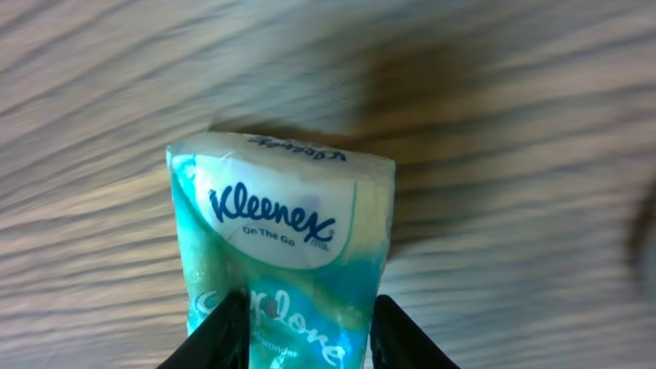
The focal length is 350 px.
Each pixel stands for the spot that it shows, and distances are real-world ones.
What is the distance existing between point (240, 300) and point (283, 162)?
0.036m

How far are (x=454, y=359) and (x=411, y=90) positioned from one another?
91 millimetres

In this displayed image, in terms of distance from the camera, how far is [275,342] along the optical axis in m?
0.088

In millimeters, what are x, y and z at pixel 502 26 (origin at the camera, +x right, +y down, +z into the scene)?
(41, -37, 83)

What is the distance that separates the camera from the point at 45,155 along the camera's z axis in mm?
106

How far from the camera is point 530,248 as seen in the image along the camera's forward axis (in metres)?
0.103

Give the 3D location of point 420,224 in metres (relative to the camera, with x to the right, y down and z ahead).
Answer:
(0.027, 0.012, 0.103)

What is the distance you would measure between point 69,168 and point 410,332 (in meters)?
0.109

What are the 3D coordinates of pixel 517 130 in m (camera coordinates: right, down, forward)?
(0.049, -0.014, 0.092)

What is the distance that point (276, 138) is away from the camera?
95 millimetres

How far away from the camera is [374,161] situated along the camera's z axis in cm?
8.9

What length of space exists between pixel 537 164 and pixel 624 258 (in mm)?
40

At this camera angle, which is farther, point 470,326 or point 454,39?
point 470,326

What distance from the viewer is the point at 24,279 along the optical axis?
0.124 meters

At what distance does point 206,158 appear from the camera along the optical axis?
0.268 feet

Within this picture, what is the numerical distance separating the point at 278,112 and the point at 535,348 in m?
0.111

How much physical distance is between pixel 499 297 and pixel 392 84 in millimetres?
73

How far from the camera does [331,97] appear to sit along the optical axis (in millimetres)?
93

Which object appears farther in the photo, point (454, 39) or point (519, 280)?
point (519, 280)

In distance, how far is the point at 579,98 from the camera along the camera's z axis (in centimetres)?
8.7

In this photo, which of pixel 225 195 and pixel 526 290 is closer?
pixel 225 195
